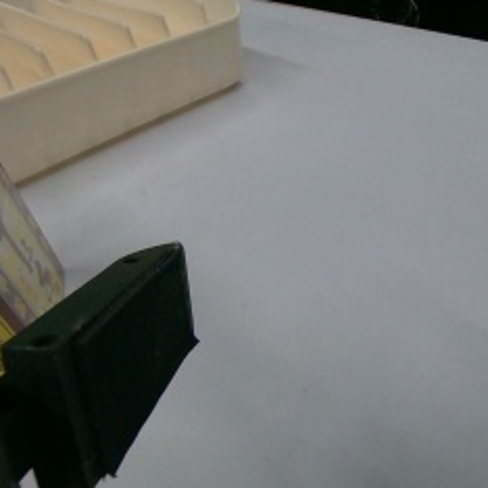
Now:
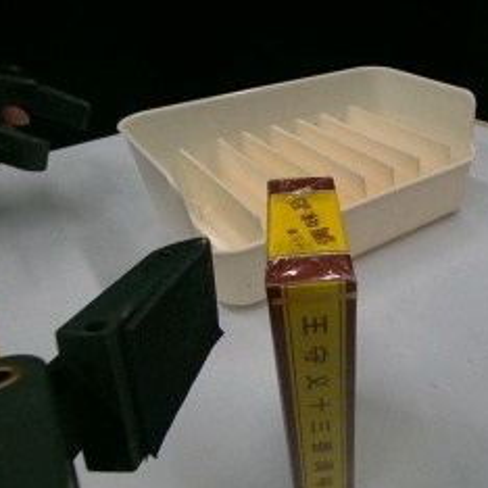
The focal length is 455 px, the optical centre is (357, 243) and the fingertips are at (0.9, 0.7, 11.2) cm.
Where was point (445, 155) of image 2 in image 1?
[200, 14]
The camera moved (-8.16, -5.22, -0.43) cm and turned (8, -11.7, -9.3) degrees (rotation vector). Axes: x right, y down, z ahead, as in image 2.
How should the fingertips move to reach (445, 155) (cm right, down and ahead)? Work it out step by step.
Same point in image 1: (200, 14)
Lens distortion: small
Corrected for the turn = (200, 14) rotated by (-8, 11.7, 9.3) degrees = (334, 83)
Parallax in x = 334 - 445 = -111 px
Pixels from centre = 334 - 357 = -23 px
Depth = (focal length * move right - pixels from centre * move ahead) / parallax = (455 * (-8.16) - (-23) * (-0.43)) / (-111) = (-3712.8 - 9.89) / (-111) = -3722.69 / (-111) = 33.5 cm
Right of the camera = (x - centre x) * depth / focal length = (445 - 357) * 33.5 / 455 = 6.5 cm
Down from the camera = (y - centre y) * depth / focal length = (155 - 243) * 33.5 / 455 = -6.5 cm
Offset = (right, down, depth) - fingertips = (6.5, -6.5, 33.5) - (0.9, 0.7, 11.2) = (5.6, -7.2, 22.3) cm
Is that point where the fingertips would close? no
